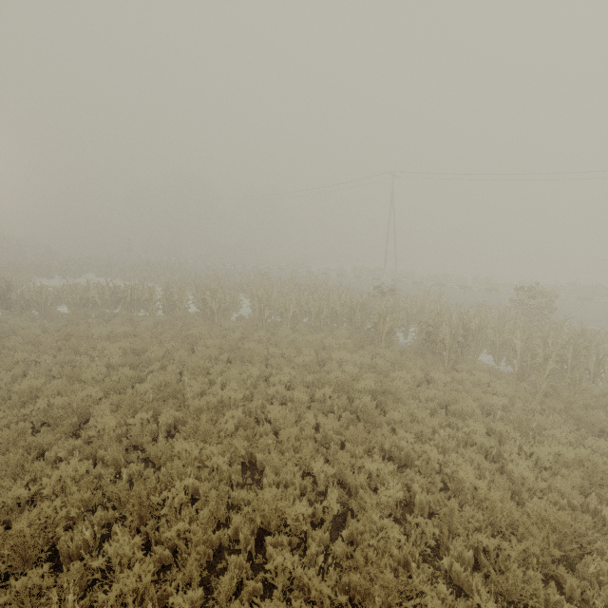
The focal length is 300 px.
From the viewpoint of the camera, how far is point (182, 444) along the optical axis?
622 centimetres

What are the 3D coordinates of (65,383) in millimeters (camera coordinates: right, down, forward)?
(-6883, 2285, 8758)

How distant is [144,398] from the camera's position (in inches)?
305

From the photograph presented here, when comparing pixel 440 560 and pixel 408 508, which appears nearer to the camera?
pixel 440 560

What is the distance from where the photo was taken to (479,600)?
139 inches

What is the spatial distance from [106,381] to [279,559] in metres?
6.82

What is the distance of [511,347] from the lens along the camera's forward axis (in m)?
10.8

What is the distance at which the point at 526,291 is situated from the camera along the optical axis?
1588cm

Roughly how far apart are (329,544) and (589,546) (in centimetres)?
382

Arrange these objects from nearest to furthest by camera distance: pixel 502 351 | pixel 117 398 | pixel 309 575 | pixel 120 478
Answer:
pixel 309 575 → pixel 120 478 → pixel 117 398 → pixel 502 351

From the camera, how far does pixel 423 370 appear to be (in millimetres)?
10617

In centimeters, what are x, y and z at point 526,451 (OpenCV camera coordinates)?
(466, 309, 636)

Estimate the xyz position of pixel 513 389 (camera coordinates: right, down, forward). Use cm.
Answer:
(598, 245, 867)

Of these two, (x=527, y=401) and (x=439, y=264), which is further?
(x=439, y=264)

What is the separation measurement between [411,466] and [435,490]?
786mm

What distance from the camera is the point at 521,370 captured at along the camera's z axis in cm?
1059

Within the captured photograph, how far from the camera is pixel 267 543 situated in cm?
449

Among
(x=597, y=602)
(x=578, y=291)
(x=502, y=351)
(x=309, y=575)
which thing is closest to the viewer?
(x=309, y=575)

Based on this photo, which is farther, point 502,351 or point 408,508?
point 502,351
